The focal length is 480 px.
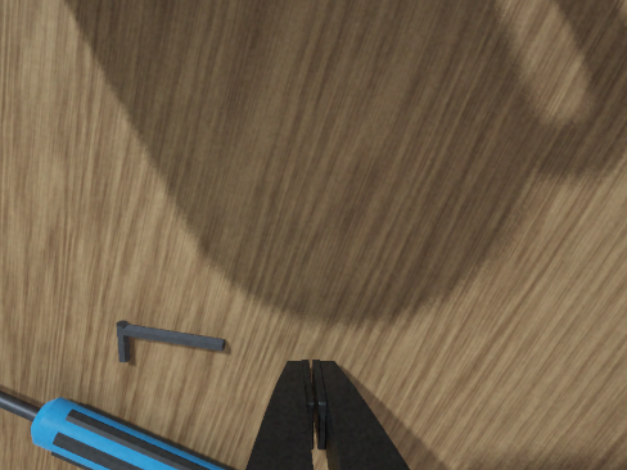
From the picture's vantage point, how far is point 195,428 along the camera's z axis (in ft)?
0.546

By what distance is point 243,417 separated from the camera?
0.532ft

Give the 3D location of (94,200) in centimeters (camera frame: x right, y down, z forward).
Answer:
(-6.6, -1.0, 13.8)

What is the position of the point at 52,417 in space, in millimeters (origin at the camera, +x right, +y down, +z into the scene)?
(-89, 62, 154)

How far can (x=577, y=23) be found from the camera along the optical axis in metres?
0.112

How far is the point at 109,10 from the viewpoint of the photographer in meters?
0.118

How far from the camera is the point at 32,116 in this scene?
13.0cm

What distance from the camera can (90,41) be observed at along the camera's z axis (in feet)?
0.398

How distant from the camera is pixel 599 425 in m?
0.149

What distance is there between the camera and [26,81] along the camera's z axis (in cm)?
12.7

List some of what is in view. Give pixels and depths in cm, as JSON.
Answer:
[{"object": "screwdriver", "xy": [113, 450], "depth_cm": 15.4}, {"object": "hex key", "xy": [161, 337], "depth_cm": 14.9}]
